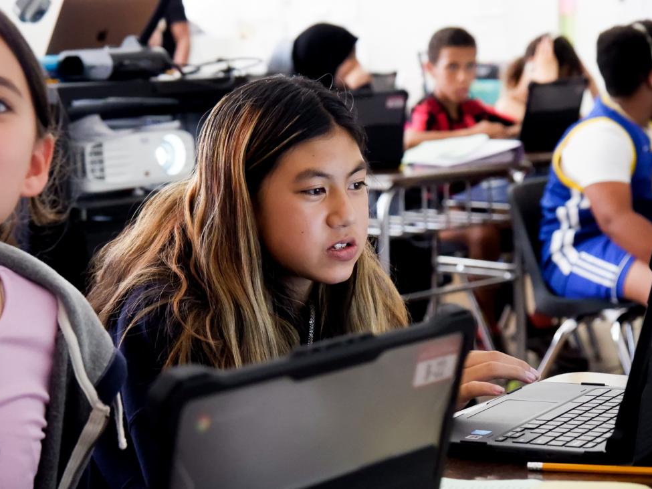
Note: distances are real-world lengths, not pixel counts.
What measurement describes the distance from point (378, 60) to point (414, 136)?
3101 mm

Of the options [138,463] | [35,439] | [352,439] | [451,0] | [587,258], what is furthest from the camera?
[451,0]

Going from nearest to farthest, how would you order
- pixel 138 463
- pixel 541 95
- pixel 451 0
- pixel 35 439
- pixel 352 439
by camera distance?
pixel 352 439
pixel 35 439
pixel 138 463
pixel 541 95
pixel 451 0

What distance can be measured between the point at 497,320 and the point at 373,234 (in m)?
1.06

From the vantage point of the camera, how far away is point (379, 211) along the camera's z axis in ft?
10.5

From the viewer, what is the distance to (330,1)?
735 cm

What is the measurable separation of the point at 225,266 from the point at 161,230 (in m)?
0.16

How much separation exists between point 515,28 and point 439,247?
3201 mm

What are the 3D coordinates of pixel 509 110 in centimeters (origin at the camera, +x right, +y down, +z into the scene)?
(90, -66, 530)

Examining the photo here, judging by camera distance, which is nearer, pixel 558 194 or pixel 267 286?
pixel 267 286

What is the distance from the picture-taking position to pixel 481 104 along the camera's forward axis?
4783mm

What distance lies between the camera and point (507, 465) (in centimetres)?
113

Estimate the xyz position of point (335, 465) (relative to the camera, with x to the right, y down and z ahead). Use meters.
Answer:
(0.01, 0.15, 0.73)

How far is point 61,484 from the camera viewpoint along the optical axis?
1.03 metres

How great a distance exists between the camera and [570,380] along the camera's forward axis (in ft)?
4.80

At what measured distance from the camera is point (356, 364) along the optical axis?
688mm

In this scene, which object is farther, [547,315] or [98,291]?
[547,315]

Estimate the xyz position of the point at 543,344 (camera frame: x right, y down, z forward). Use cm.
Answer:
(80, 37, 397)

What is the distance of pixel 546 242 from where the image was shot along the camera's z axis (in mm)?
2980

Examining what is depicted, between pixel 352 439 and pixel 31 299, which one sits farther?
pixel 31 299

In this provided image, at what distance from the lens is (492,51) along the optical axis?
694cm

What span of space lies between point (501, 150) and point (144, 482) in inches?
99.2

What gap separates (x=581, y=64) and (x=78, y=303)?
4.70m
